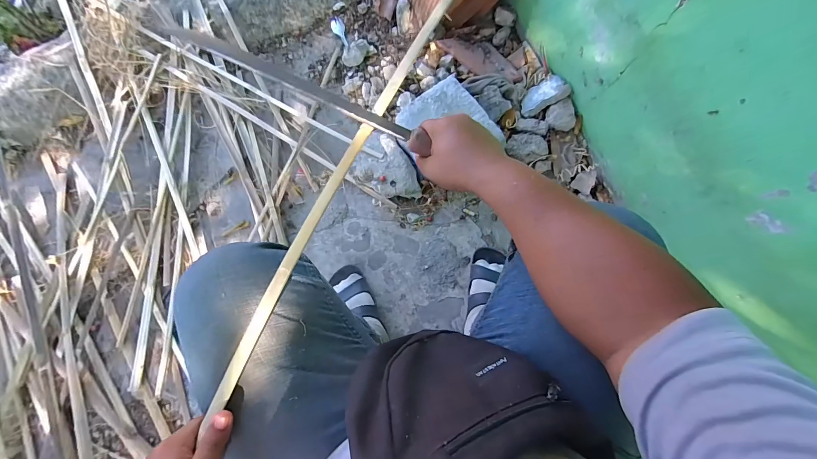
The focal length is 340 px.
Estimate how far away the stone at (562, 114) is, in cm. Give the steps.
Edge pixels: (566, 97), (566, 131)
Physical size ≈ 8.1 cm
Size in the image = 131 − 97 = 34 px
Distance from the camera = focal length × physical size / size in the image = 340 × 8.1 / 34 = 81.0 cm
